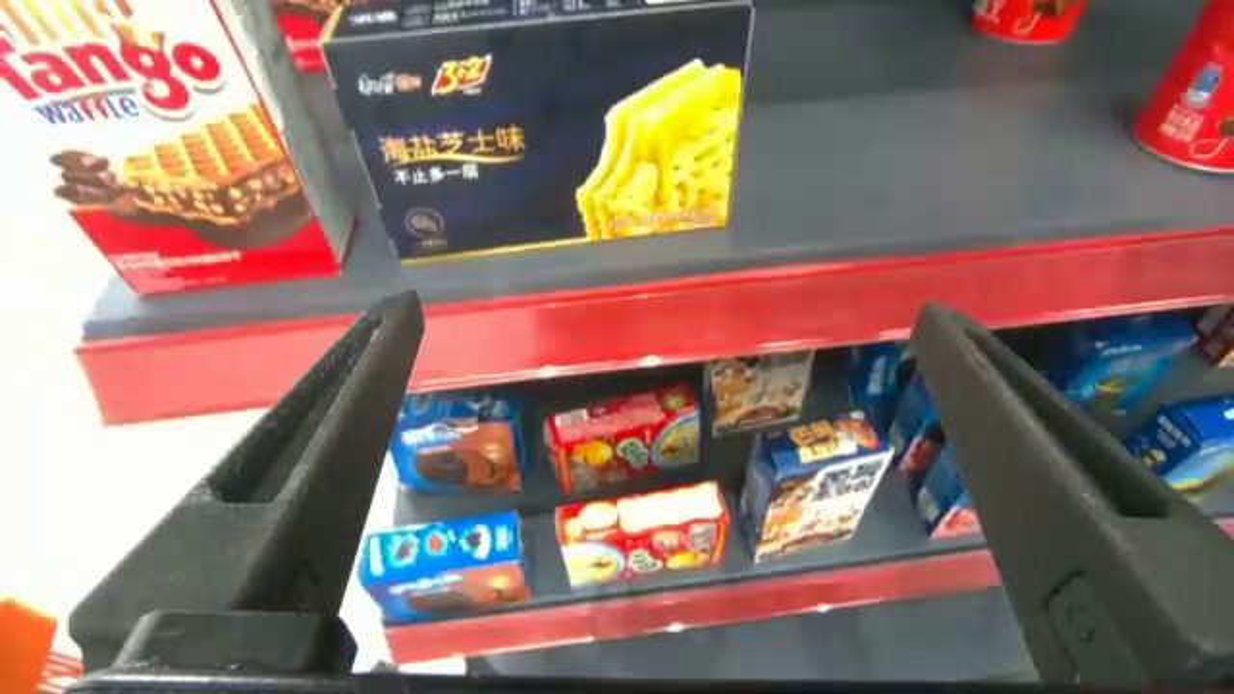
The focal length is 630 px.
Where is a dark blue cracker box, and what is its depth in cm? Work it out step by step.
Pixel: (542, 112)
Endpoints: (351, 130), (737, 130)
Size in the image = 737 - 351 = 386 px
True size ~ 15.1 cm
Depth = focal length * true size / size in the image = 630 * 15.1 / 386 = 24.6 cm
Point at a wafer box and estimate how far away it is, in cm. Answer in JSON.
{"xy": [157, 106], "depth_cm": 21.7}
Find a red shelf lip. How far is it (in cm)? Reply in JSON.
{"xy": [845, 301], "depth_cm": 28.8}
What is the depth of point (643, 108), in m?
0.246
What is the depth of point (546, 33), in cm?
22.1
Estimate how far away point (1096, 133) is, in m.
0.344
